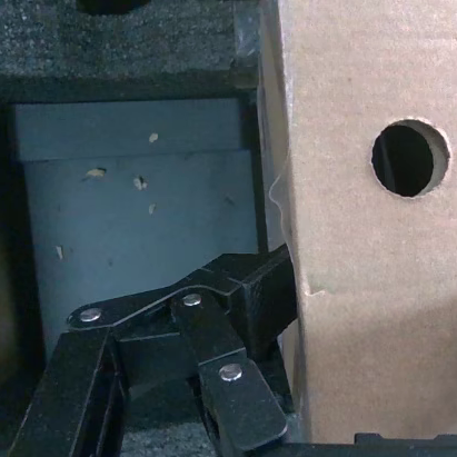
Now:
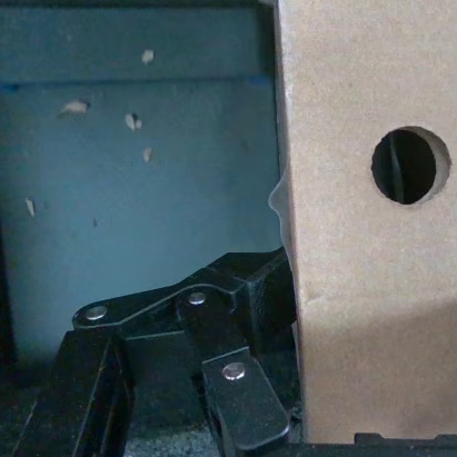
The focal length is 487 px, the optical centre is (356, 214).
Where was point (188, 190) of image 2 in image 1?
[184, 236]
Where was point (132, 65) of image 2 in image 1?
[141, 143]
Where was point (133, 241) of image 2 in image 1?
[141, 277]
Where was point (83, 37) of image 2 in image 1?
[104, 123]
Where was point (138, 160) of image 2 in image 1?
[144, 214]
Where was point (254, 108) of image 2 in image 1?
[235, 171]
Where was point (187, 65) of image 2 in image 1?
[183, 141]
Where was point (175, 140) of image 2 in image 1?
[173, 198]
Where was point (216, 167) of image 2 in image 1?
[206, 218]
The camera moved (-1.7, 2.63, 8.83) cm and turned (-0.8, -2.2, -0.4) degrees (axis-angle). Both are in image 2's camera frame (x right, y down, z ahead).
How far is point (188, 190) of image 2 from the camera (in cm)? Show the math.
In image 1: (184, 236)
Lens distortion: small
Corrected for the turn = (184, 236) rotated by (0.8, 2.2, 0.4) degrees = (205, 228)
Parallax in y = 228 - 190 = 38 px
Pixels from centre = 228 - 214 = 14 px
Depth = (focal length * move down - pixels from centre * move ahead) / parallax = (487 * 2.63 - 14 * 8.83) / 38 = (1280.81 - 123.62) / 38 = 1157.19 / 38 = 30.5 cm
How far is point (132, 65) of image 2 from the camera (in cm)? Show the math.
In image 1: (141, 143)
Lens distortion: small
Corrected for the turn = (141, 143) rotated by (0.8, 2.2, 0.4) degrees = (163, 136)
Parallax in y = 136 - 65 = 71 px
Pixels from centre = 136 - 214 = -78 px
Depth = (focal length * move down - pixels from centre * move ahead) / parallax = (487 * 2.63 - (-78) * 8.83) / 71 = (1280.81 - (-688.74)) / 71 = 1969.55 / 71 = 27.7 cm
